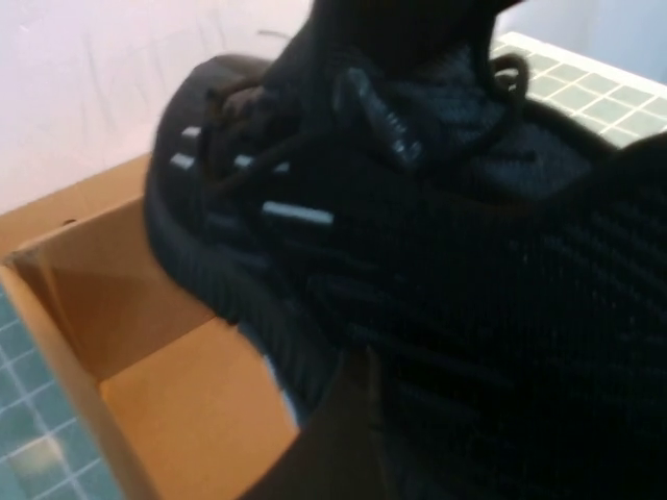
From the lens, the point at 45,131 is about 0.50 meters away.
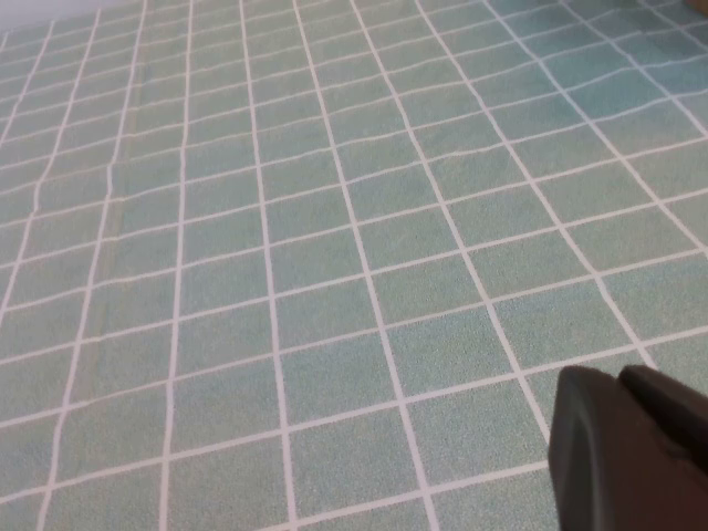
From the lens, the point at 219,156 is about 0.43 meters away.
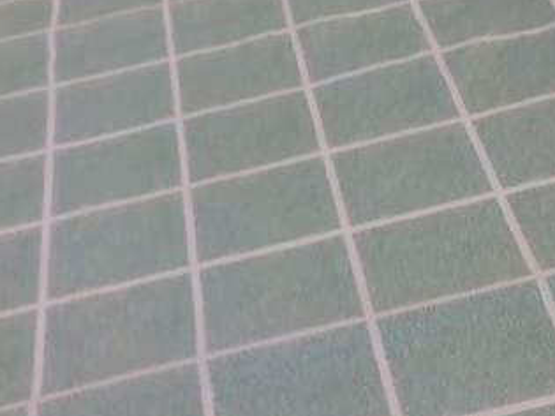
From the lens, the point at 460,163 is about 0.33 meters away.
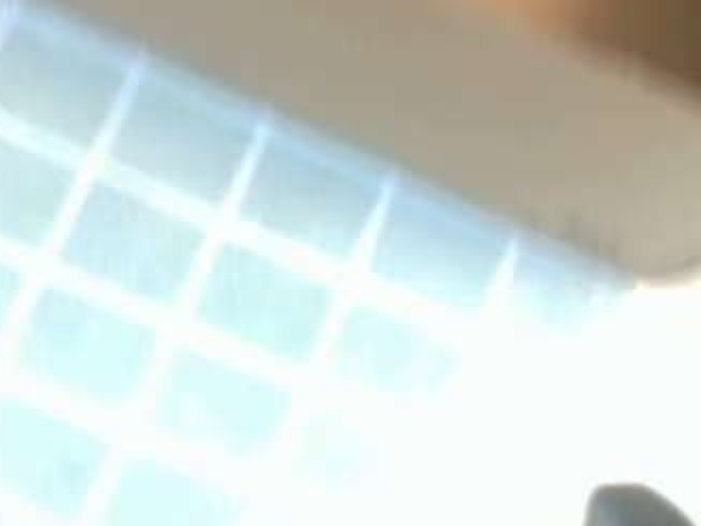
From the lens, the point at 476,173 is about 0.43 meters away.
